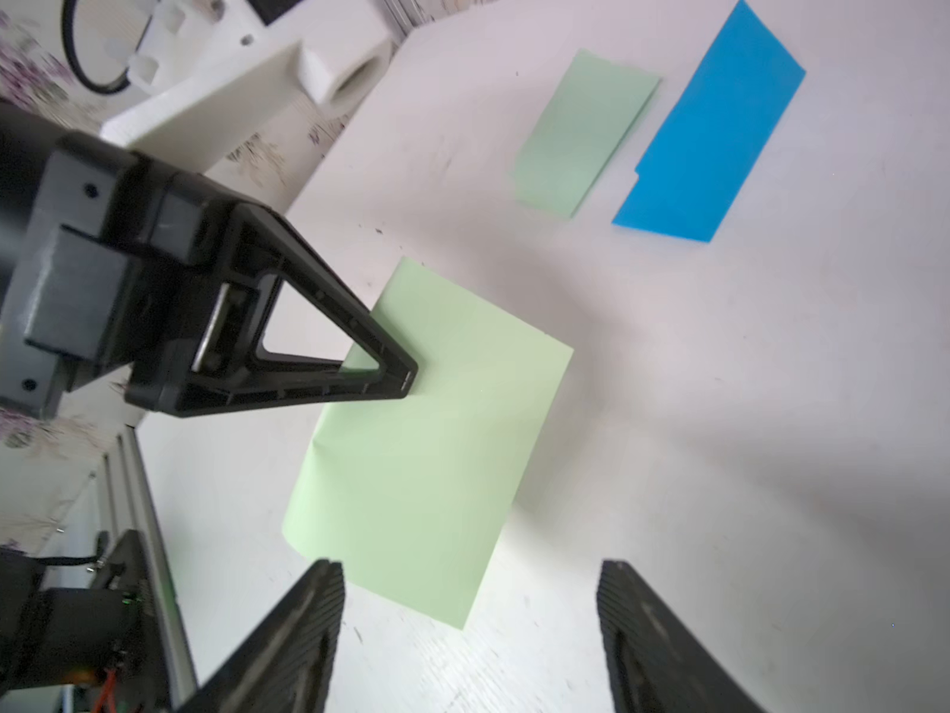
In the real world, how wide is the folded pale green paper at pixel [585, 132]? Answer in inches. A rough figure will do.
approx. 2 in

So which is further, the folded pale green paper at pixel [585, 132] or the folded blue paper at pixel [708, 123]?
the folded pale green paper

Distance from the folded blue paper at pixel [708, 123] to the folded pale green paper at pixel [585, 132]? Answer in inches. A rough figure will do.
approx. 4 in

